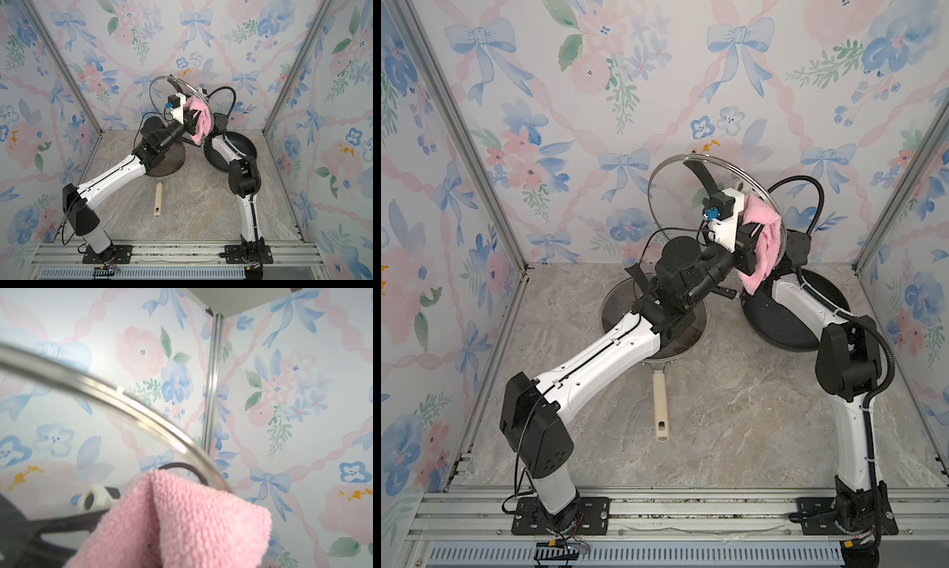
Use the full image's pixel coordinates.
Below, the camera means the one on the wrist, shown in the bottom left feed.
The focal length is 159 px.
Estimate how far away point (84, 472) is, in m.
0.420
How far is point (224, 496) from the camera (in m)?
0.068
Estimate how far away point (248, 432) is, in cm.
63.2
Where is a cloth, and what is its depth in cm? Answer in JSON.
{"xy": [183, 522], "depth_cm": 5.9}
